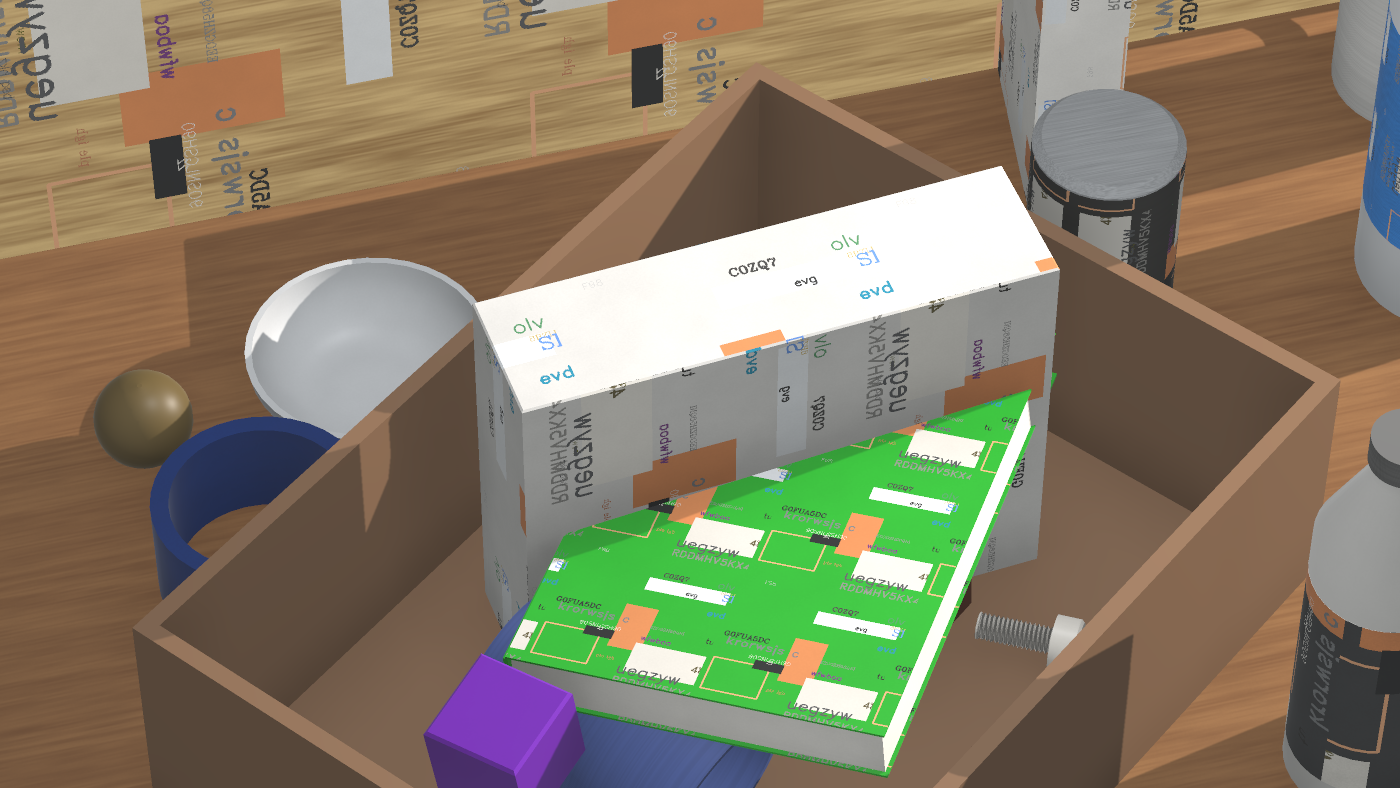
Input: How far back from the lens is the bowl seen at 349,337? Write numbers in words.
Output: Two hundred twenty-five centimetres.
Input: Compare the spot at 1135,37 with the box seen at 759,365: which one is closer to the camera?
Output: The box seen at 759,365.
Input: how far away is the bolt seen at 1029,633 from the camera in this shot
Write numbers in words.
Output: Two hundred twelve centimetres.
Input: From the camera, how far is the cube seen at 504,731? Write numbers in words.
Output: One hundred ninety-seven centimetres.
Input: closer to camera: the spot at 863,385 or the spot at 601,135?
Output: The spot at 863,385.
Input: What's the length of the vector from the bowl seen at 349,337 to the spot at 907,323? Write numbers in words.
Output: Thirty-three centimetres.
